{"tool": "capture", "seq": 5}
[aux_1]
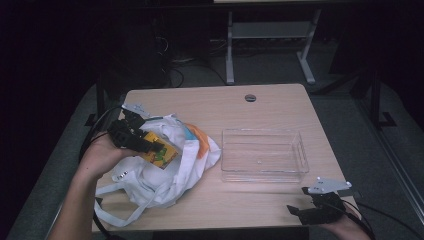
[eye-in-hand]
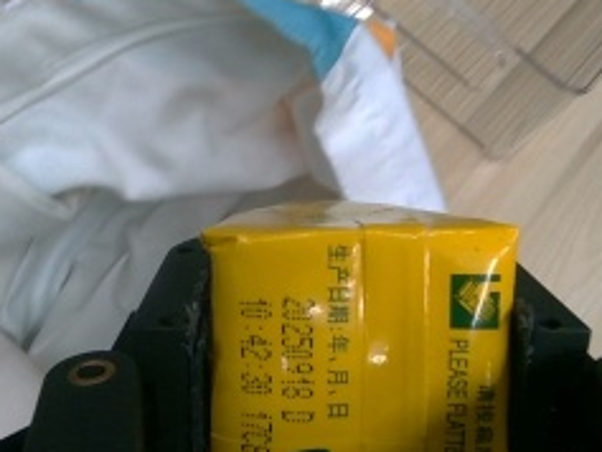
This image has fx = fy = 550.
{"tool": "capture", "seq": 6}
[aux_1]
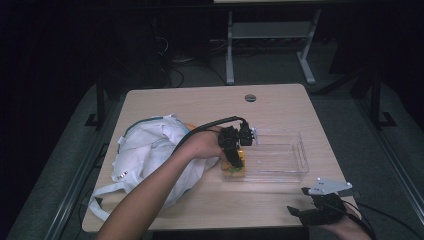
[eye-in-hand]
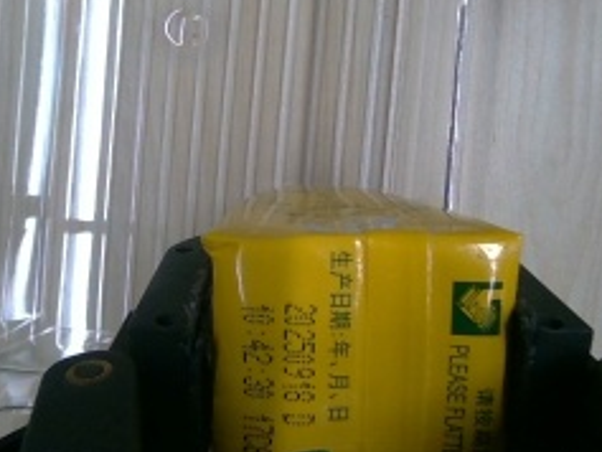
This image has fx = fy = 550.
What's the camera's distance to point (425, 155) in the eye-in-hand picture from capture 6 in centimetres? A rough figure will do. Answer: 20
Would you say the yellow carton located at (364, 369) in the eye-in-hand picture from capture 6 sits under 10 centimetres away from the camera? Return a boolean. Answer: True
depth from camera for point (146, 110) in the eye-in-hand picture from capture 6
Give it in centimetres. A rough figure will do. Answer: 20
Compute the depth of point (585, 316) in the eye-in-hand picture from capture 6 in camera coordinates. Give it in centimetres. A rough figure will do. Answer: 20
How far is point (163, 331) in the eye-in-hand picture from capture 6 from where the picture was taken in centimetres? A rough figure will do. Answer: 7
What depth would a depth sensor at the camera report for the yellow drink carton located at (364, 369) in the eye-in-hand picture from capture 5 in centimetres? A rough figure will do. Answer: 7
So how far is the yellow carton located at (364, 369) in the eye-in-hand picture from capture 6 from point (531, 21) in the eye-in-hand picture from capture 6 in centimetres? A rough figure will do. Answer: 18
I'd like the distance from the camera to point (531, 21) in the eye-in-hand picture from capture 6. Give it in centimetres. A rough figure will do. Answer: 20
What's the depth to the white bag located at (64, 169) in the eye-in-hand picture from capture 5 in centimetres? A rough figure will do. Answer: 19
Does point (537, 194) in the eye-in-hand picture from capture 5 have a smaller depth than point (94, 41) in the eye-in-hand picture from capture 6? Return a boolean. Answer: False
